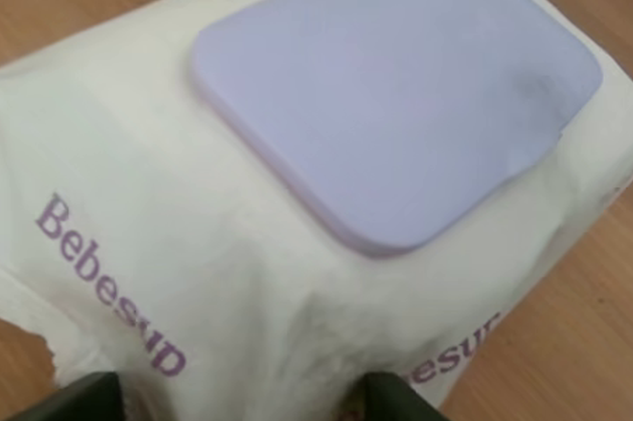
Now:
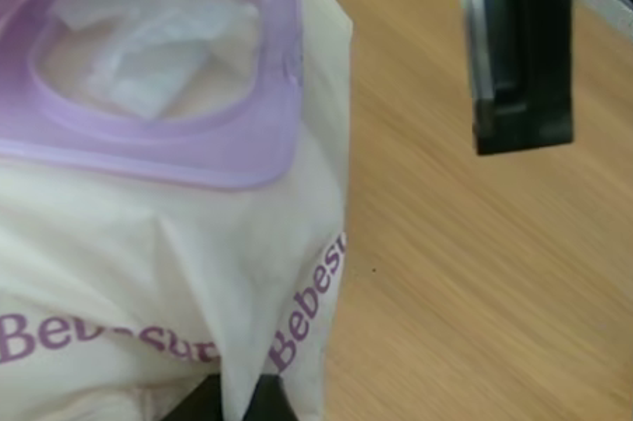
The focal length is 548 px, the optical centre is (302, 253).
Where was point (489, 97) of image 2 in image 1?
moved
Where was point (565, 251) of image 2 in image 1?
out of view
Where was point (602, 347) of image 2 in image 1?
out of view
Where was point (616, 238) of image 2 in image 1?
out of view
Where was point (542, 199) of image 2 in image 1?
out of view
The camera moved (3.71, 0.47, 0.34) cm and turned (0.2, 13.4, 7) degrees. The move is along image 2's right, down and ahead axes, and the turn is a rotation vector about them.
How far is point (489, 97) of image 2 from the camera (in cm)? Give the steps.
Match in image 1: it moved, so can't triangulate
Depth ≈ 10.7 cm
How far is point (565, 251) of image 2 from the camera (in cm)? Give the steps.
Match in image 1: out of view, so can't triangulate
Depth ≈ 30.3 cm
